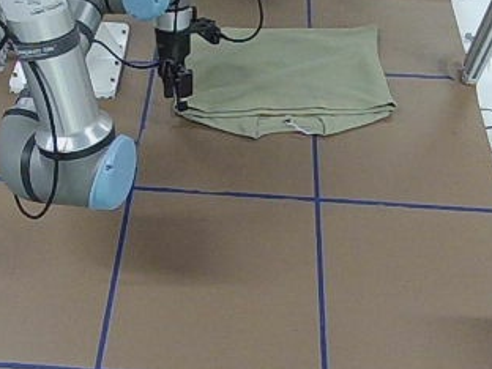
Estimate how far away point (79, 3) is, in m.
1.06
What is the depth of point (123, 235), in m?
1.18
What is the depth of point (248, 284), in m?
1.12
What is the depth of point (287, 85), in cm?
142.8
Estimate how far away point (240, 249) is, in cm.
116.5
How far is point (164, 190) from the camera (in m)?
1.25
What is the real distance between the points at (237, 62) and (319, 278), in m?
0.62
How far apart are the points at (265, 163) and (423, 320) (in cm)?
46.3
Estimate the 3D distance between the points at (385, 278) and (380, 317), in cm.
8.5
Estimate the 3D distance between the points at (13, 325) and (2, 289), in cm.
8.4
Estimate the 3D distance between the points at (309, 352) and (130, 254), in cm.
39.3
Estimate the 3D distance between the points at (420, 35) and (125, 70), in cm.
78.6
